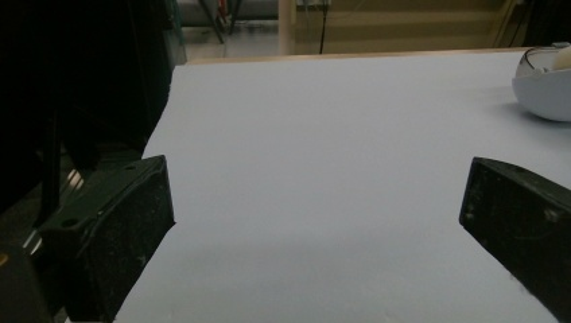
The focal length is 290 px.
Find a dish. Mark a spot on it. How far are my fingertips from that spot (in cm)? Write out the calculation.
Where the fingertips would meet: at (311, 166), depth ≈ 11.2 cm
Dish: at (546, 92), depth ≈ 25.2 cm
Forward = object depth - fingertip depth = 25.2 - 11.2 = 14.0 cm
Right of the fingertips ≈ 21.6 cm
Down from the fingertips ≈ -6.2 cm
Distance = √(forward² + right² + down²) = √(14.0² + 21.6² + (-6.2)²) = 26.5 cm
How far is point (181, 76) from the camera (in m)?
0.39
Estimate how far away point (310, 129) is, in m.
0.28
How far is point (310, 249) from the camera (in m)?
0.17
